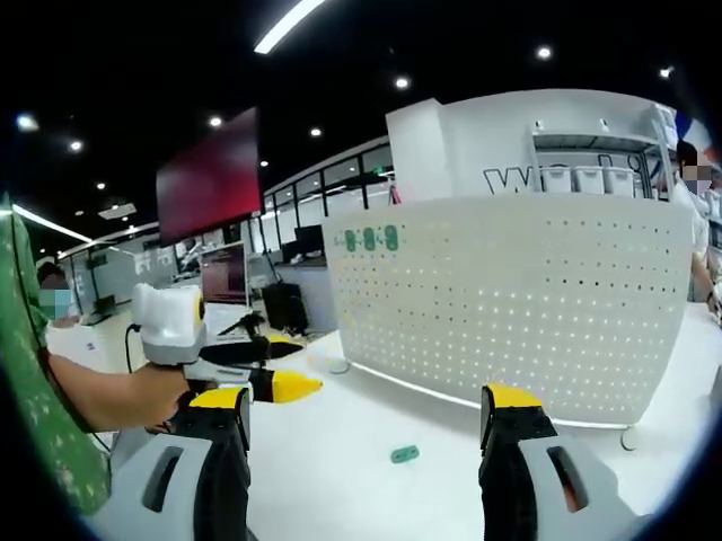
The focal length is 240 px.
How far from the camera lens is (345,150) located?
3.95 meters

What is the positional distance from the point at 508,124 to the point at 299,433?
9.950ft

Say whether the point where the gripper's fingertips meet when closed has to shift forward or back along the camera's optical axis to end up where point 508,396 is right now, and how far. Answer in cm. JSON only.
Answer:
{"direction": "back", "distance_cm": 4.9}

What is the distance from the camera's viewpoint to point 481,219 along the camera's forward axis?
29.8 centimetres

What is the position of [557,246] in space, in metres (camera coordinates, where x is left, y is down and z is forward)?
(-0.249, -0.042, 0.231)

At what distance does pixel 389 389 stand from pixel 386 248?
298 mm

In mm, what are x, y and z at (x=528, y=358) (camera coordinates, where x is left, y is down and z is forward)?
(-251, 123, 288)

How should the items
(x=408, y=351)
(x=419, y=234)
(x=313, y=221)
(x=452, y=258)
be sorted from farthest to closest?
(x=313, y=221), (x=408, y=351), (x=419, y=234), (x=452, y=258)

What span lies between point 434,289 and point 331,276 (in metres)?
0.26

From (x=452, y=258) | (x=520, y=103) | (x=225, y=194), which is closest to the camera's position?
(x=452, y=258)

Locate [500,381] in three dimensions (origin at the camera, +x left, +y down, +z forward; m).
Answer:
(-0.229, 0.174, 0.329)

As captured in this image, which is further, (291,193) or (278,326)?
(291,193)

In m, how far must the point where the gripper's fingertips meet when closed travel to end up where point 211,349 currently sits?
0.20

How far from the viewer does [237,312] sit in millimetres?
747

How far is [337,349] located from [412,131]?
271.0 centimetres

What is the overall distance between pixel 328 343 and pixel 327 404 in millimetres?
286

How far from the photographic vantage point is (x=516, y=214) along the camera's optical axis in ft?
0.86

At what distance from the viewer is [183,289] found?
18.3 centimetres

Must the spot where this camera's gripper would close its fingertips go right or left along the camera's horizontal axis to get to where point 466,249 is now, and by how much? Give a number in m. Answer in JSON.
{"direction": "right", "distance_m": 0.137}

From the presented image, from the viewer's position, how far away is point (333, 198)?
4611 mm

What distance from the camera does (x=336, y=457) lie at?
1.009ft

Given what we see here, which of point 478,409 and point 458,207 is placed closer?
point 458,207

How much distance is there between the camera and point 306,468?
11.15 inches

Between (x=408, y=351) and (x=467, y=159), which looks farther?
(x=467, y=159)

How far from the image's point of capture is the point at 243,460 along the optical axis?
0.06 metres

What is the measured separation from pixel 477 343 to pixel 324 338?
0.52 m

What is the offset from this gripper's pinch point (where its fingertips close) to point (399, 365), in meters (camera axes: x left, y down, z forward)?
(-0.062, 0.128, 0.348)
